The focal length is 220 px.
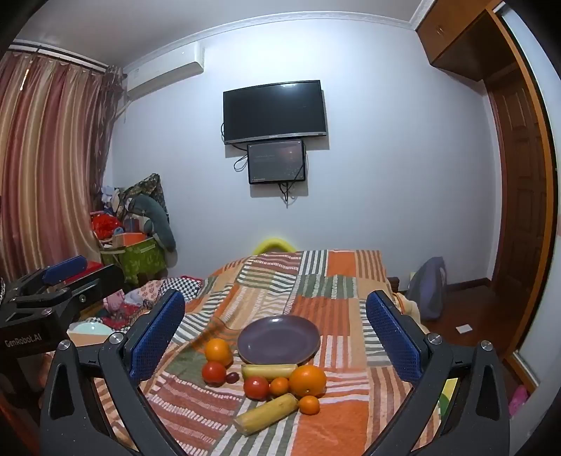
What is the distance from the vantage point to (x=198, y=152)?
1.557 m

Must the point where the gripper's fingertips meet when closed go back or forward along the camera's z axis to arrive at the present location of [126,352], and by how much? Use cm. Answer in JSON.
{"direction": "back", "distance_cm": 6.9}

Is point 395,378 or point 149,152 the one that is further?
point 149,152

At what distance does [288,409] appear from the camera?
253mm

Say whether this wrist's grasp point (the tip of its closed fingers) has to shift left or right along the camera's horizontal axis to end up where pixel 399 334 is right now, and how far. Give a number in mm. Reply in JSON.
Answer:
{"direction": "right", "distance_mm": 54}

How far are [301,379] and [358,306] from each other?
35.0 centimetres

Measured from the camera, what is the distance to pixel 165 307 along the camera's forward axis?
3.63 inches

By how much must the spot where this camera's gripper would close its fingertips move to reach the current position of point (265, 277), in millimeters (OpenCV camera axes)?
(-31, 120, 615)

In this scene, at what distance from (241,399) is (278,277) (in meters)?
0.478

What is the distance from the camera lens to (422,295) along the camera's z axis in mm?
1192

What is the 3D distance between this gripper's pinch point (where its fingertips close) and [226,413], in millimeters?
300

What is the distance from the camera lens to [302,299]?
645mm

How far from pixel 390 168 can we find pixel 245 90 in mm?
1192

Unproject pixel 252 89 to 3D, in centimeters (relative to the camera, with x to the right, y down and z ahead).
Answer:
(-15.7, -103.9, 132.1)

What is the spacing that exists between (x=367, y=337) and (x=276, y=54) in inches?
74.02

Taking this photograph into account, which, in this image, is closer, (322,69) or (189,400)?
(189,400)

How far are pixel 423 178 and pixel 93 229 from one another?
266.4 centimetres

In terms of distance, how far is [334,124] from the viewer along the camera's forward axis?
4.461ft

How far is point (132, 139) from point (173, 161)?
619 millimetres

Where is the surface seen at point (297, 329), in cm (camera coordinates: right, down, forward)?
(5.6, 24.0, 50.0)

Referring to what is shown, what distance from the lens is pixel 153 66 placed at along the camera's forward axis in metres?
1.311

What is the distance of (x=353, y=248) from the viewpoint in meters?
1.515

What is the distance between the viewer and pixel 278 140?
1387mm

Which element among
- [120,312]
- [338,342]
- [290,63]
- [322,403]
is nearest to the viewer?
[322,403]

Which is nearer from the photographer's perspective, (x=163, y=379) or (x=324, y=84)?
(x=163, y=379)

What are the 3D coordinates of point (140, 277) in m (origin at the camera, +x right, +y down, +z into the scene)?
(-0.846, 0.283, 1.154)

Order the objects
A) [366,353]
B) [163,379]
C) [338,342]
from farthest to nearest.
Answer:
[338,342] > [366,353] > [163,379]
